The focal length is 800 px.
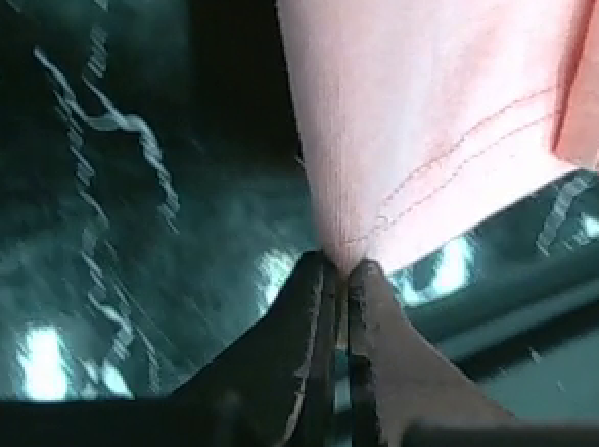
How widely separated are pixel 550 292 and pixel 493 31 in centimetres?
12.9

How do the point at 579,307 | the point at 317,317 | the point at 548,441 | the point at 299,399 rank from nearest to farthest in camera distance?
the point at 548,441 < the point at 299,399 < the point at 317,317 < the point at 579,307

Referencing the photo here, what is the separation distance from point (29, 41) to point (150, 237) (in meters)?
0.047

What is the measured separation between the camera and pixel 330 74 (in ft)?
0.454

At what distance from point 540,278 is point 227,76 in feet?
0.482

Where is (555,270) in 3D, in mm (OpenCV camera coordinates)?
(84, 15, 258)

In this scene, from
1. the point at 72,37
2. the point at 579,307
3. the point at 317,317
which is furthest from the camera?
the point at 579,307

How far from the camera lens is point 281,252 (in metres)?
0.182

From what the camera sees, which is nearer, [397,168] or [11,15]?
[11,15]

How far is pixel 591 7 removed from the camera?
0.171 meters

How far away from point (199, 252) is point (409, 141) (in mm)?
50

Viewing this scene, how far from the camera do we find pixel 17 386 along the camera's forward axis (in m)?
0.162

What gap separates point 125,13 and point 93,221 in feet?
0.132

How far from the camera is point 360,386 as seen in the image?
0.090 m

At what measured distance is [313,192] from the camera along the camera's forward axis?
14.8cm

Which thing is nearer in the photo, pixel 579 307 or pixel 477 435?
pixel 477 435

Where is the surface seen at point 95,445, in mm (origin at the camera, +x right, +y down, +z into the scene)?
(-8, 9, 34)

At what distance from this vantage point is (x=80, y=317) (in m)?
0.162

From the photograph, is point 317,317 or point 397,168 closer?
point 317,317

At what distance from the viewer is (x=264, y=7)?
14.9 cm

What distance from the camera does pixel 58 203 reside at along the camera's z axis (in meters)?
0.147

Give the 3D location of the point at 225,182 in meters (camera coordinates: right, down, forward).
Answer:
(-0.015, -0.009, 0.164)

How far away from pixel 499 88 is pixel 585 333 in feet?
0.464
